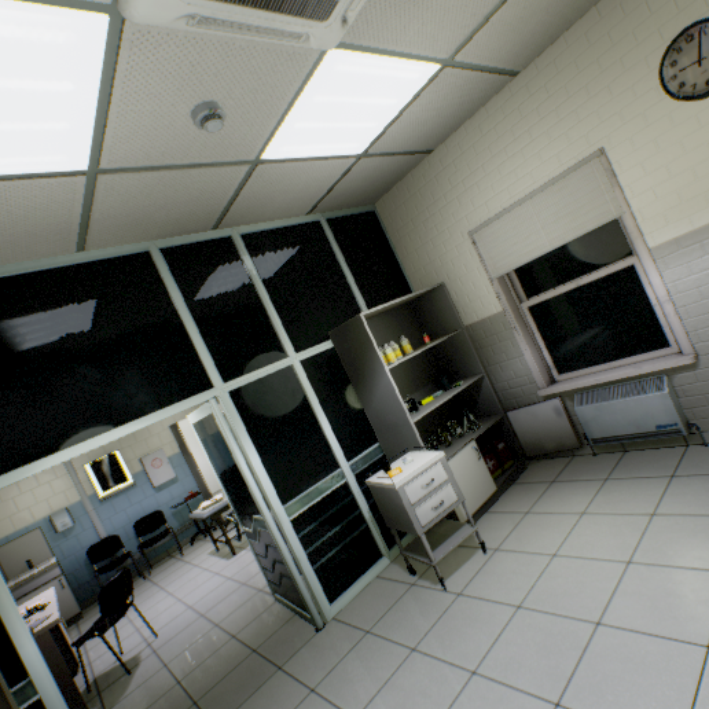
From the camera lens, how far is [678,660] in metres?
1.83

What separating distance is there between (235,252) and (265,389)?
4.10ft

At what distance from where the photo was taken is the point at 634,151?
305cm

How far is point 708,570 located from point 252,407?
314 cm

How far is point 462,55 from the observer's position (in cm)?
284

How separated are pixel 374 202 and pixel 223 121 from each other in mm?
2802

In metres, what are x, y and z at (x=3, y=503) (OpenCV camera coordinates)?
(-5.40, 2.31, 7.17)

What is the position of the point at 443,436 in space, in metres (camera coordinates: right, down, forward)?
(0.87, 0.79, 4.20)

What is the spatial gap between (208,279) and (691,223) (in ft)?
12.1

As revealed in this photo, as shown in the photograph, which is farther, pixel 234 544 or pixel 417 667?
pixel 234 544

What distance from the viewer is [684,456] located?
3280 millimetres

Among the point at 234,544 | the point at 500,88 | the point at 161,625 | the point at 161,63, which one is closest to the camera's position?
the point at 161,63

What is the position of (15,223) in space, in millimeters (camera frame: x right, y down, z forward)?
(-1884, -734, 2595)

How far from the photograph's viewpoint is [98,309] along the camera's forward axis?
3.24m

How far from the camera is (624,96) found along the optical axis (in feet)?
9.81

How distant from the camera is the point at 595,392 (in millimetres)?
3807

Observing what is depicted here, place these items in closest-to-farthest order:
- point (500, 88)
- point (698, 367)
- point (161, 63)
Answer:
1. point (161, 63)
2. point (698, 367)
3. point (500, 88)

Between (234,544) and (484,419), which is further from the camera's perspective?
(234,544)

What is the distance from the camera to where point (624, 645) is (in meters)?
2.03

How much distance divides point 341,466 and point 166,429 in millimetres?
5910

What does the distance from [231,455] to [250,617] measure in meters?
1.77

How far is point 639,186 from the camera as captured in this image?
3096mm

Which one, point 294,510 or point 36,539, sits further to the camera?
point 36,539
